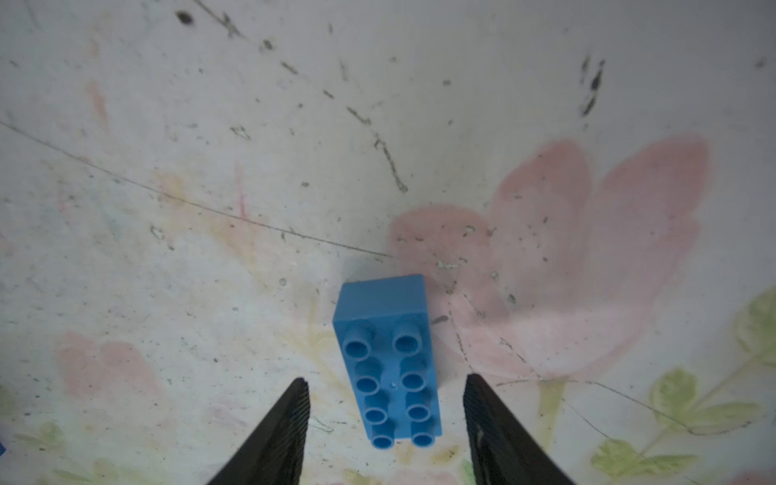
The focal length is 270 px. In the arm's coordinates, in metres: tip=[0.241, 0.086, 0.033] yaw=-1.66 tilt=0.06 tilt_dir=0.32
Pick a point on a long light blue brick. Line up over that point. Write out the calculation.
Long light blue brick: pixel (389, 361)
Where the gripper would land: (386, 384)
Gap right in the picture ≈ 0.001 m
Gap up in the picture ≈ 0.010 m
Picture right, in the arm's axes = (cos(yaw), sin(yaw)) = (cos(-1.66), sin(-1.66)) = (-0.089, -0.996)
Picture up, in the arm's axes = (-sin(yaw), cos(yaw)) = (0.996, -0.089)
Move = gap right × picture right + gap up × picture up = 0.001 × (-0.089, -0.996) + 0.010 × (0.996, -0.089) = (0.010, -0.002) m
New position = tip + move = (0.241, 0.086) + (0.010, -0.002) = (0.251, 0.084) m
Distance to move = √(0.010² + (-0.002)²) = 0.010 m
Lined up before moving (within 0.02 m)? 0.010 < 0.02, so yes
